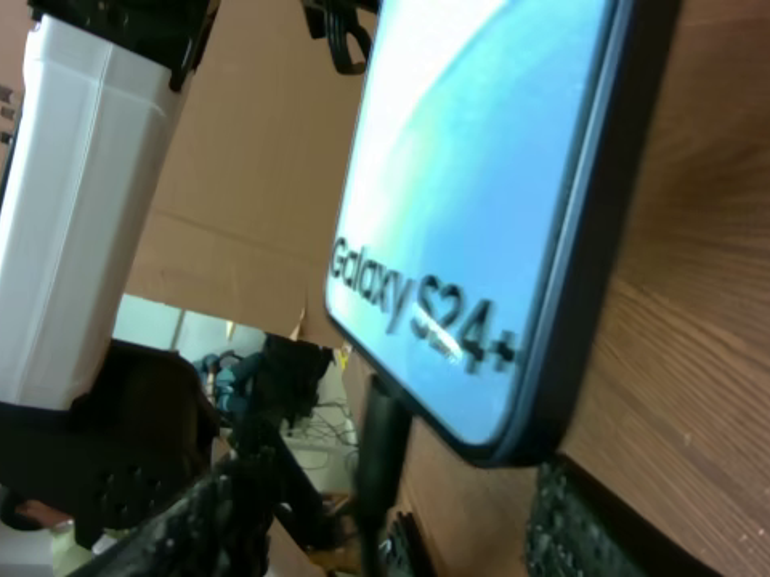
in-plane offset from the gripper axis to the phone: right by 0.008m; up by 0.049m
